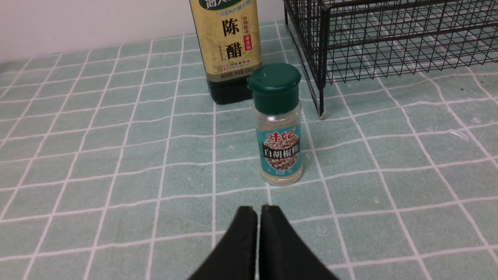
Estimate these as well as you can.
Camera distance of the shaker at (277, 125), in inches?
10.2 inches
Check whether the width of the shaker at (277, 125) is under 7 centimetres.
yes
